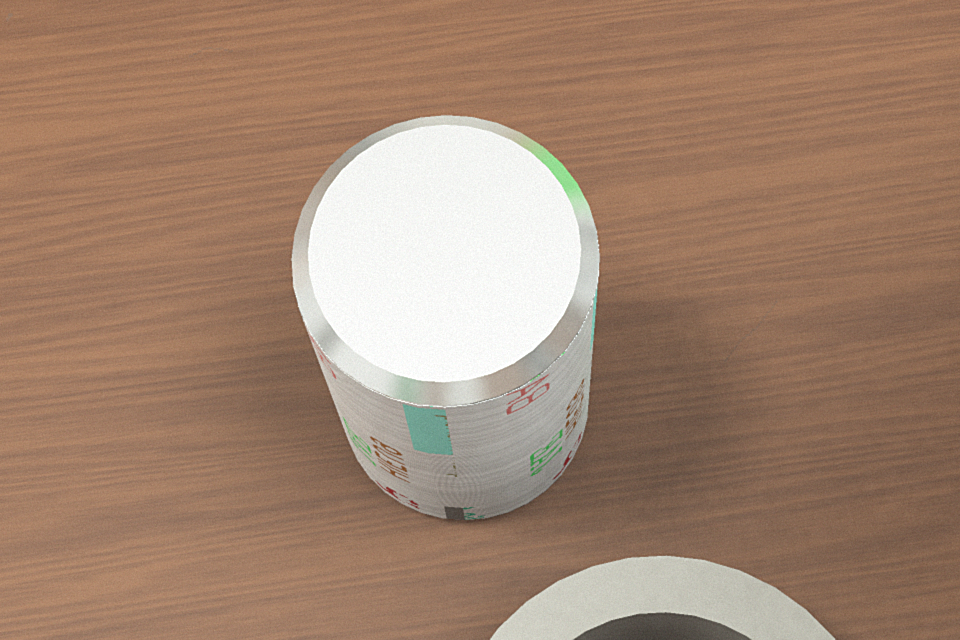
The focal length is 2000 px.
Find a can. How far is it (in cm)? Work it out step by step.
Position in the image: (452, 311)
Endpoints: (298, 305), (593, 328)
Size in pixels = √((593 − 298)² + (328 − 305)²) = 296 px
Physical size ≈ 6.4 cm
Distance = focal length × physical size ÷ size in pixels = 2000 × 6.4 ÷ 296 = 43.2 cm
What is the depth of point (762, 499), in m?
0.529
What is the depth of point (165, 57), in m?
0.574
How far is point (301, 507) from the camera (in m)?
0.533
